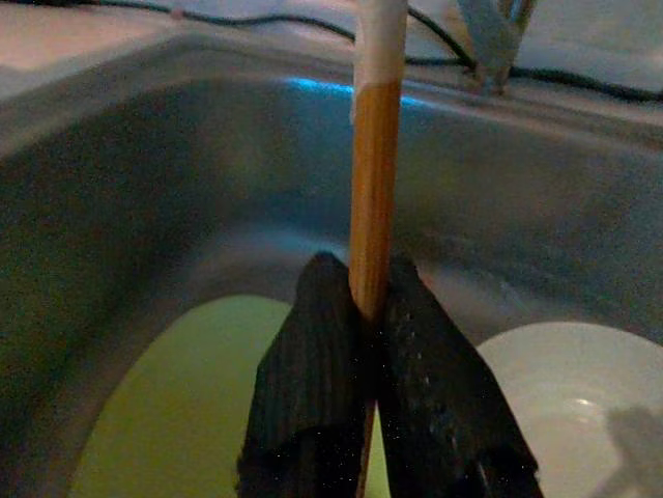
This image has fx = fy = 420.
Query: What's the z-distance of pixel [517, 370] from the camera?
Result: From the lens, pixel [517, 370] is about 30.0 centimetres away.
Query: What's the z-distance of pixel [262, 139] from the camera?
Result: From the lens, pixel [262, 139] is about 33.5 centimetres away.
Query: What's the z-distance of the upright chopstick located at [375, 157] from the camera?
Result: From the lens, the upright chopstick located at [375, 157] is about 7.3 centimetres away.
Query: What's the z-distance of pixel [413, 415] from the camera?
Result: From the lens, pixel [413, 415] is about 6.2 centimetres away.
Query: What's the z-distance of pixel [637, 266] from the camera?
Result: From the lens, pixel [637, 266] is about 31.3 centimetres away.
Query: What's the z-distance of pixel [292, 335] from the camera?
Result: From the lens, pixel [292, 335] is about 6.7 centimetres away.
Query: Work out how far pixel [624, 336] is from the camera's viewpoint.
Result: Along the camera's viewing axis, pixel [624, 336] is 28.0 centimetres out.
